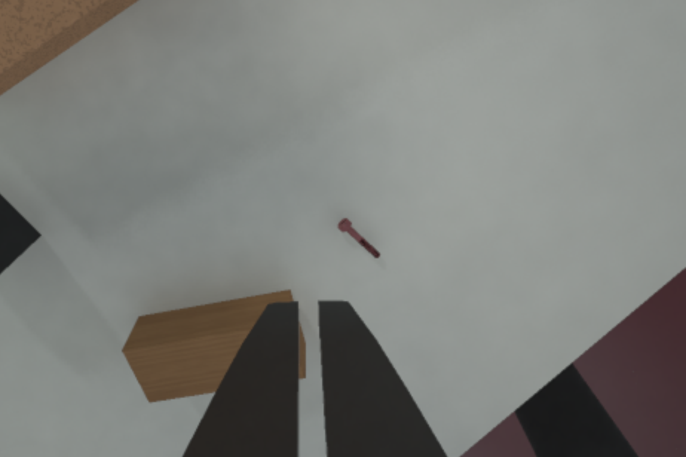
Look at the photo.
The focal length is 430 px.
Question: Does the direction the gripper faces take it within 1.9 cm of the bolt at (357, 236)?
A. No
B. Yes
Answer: A

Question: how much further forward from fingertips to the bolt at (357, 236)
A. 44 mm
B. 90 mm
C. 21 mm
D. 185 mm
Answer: B

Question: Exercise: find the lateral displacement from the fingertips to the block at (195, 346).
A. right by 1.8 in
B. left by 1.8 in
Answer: B

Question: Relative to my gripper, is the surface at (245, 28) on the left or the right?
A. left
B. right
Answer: A

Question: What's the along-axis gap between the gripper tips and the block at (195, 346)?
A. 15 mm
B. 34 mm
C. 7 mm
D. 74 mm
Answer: D

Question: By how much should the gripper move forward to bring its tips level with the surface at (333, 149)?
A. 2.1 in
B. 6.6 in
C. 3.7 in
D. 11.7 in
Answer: C

